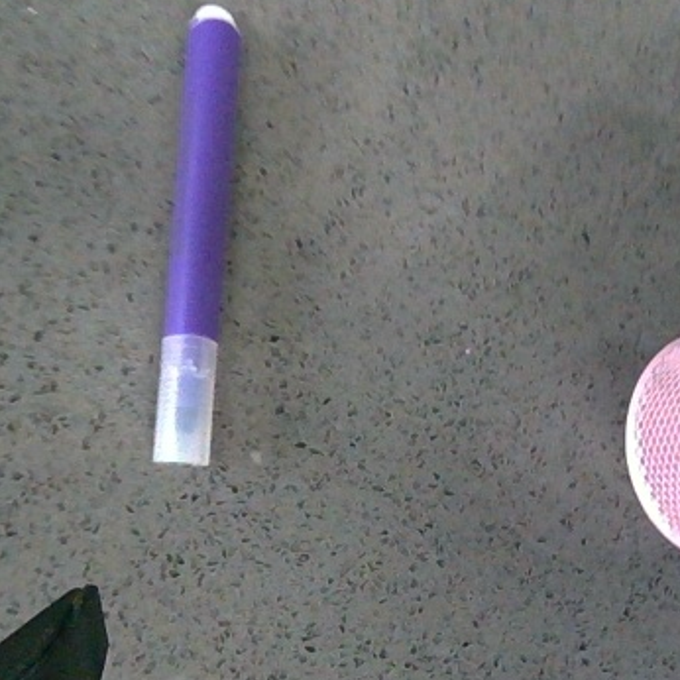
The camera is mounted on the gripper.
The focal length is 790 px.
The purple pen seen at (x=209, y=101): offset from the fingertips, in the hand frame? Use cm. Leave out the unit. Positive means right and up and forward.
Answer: -4.6, 4.6, 16.5
